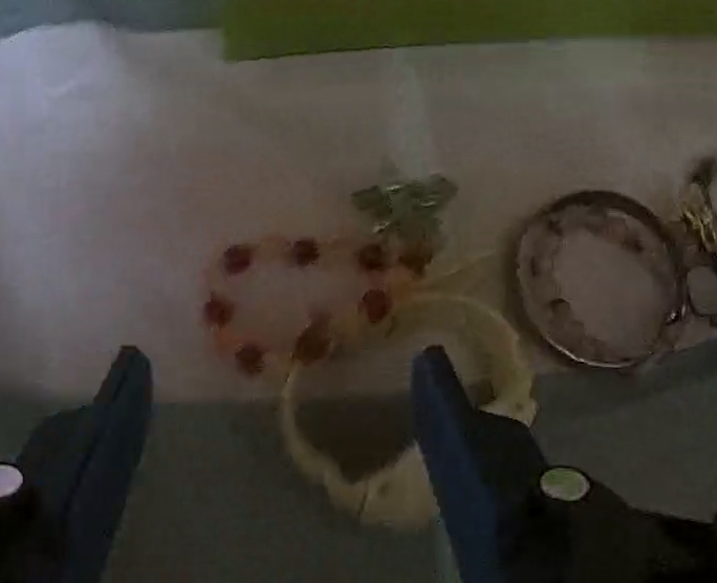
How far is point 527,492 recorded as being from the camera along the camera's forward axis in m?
0.08

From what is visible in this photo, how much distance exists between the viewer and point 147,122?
0.20m

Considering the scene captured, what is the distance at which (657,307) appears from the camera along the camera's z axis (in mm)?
196

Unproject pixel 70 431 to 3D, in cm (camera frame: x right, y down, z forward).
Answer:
(-4.2, 2.2, 8.8)

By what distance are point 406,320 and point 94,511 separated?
0.12 metres

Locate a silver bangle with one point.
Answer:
[592,281]

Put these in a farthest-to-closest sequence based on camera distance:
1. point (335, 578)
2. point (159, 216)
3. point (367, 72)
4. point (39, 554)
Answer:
1. point (367, 72)
2. point (159, 216)
3. point (335, 578)
4. point (39, 554)

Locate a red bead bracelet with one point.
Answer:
(278, 295)

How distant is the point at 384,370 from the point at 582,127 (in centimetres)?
11.0

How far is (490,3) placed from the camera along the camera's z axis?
7.82 inches

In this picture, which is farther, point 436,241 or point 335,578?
point 436,241

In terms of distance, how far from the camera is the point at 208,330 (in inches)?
7.09

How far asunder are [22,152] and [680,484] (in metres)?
0.24

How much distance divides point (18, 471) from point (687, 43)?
26.9 cm

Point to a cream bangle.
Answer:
[405,422]

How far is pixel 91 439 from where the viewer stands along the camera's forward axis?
0.284 ft

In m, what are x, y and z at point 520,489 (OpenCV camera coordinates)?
(0.022, 0.027, 0.084)

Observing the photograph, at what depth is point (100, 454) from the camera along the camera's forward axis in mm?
86

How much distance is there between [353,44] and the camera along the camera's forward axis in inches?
8.21

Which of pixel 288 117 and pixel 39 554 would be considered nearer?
pixel 39 554
